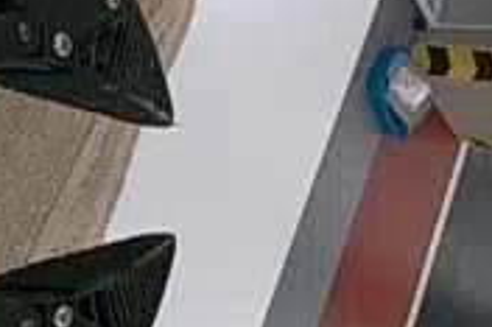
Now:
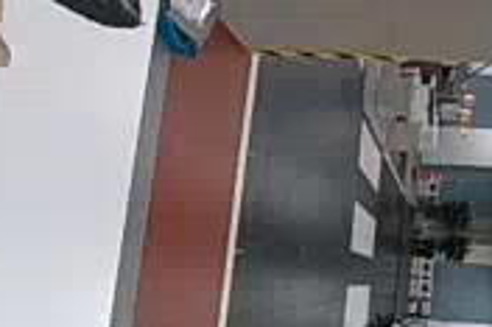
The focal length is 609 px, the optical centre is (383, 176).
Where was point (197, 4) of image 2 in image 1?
[414, 89]
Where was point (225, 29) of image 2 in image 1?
[439, 115]
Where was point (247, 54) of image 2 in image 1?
[456, 142]
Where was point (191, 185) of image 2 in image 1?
[378, 264]
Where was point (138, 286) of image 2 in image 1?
out of view
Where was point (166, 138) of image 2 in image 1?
[362, 214]
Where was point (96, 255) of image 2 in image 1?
out of view
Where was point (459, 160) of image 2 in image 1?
out of view
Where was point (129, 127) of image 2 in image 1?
[282, 238]
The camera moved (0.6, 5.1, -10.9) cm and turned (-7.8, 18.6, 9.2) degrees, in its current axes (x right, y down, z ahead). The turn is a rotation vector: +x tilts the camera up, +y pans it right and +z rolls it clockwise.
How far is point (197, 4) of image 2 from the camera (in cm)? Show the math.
In image 1: (414, 89)
Lens distortion: small
With the camera's turn undone = (414, 89) rotated by (7.8, -18.6, -9.2) degrees = (188, 9)
Parallax in x = 188 − 197 = -9 px, too small to triangulate
Depth by eye ≈ 214.0 cm
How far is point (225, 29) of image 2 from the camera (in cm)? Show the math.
In image 1: (439, 115)
Lens distortion: small
With the camera's turn undone = (439, 115) rotated by (7.8, -18.6, -9.2) degrees = (220, 34)
Parallax in x = 220 − 225 = -5 px, too small to triangulate
Depth by eye ≈ 277.1 cm
